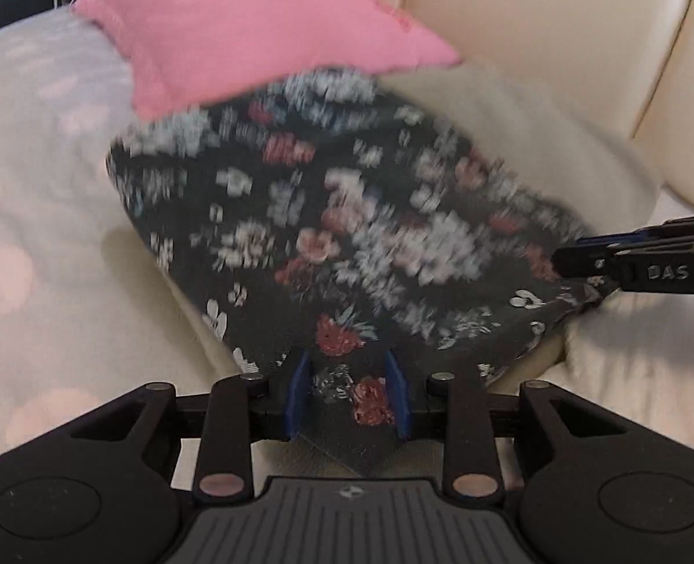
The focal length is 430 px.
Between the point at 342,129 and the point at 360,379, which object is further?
the point at 342,129

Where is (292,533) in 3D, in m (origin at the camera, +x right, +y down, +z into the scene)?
(-0.008, 0.035, 0.053)

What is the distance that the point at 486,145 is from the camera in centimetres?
31.3

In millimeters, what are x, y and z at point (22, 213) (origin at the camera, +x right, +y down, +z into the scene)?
(-276, -54, 287)

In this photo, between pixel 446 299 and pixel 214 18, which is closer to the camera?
pixel 446 299

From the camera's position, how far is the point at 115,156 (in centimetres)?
19.5

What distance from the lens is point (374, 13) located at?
44.4 cm

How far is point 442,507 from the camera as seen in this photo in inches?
2.26

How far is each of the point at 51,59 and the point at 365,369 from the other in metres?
0.713

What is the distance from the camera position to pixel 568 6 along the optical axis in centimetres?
45.3

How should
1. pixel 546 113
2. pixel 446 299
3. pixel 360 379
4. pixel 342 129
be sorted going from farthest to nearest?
pixel 546 113 > pixel 342 129 > pixel 446 299 > pixel 360 379

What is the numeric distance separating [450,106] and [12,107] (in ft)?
1.764

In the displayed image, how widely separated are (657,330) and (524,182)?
143mm

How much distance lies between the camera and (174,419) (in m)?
0.089

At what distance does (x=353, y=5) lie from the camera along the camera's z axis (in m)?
0.441

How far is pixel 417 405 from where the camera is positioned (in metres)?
0.100

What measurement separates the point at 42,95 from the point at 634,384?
66.9cm
